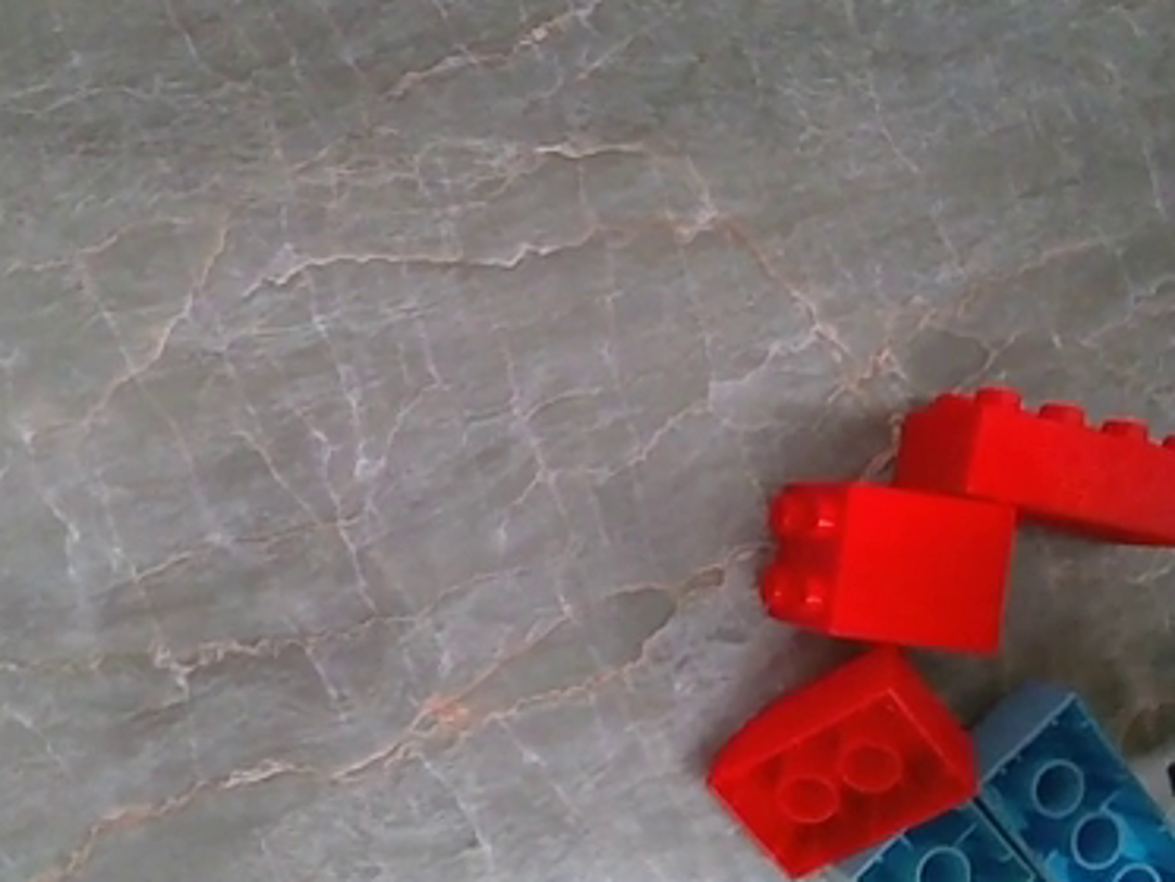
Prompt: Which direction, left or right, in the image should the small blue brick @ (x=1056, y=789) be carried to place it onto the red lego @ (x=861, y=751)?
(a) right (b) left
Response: (b) left

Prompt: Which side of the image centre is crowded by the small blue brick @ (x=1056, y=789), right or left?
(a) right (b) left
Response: (a) right

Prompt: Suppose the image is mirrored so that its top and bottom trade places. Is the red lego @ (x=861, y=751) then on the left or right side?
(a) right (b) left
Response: (a) right

